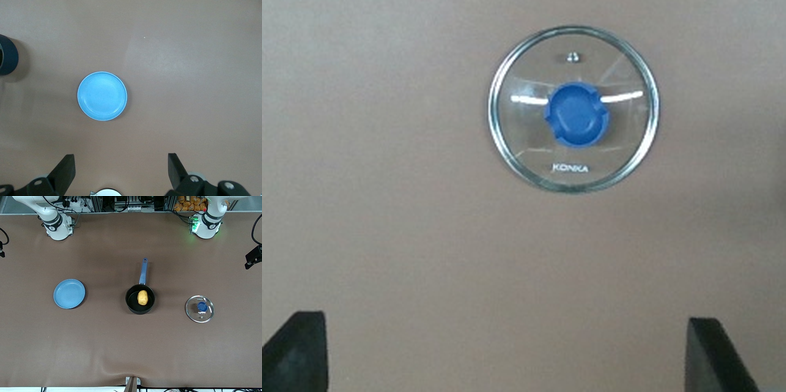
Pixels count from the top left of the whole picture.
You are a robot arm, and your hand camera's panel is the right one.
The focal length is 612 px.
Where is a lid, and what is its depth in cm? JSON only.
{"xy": [572, 109], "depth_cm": 56.9}
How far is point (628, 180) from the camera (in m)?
0.638
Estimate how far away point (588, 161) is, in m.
0.633
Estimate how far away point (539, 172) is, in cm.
63.3
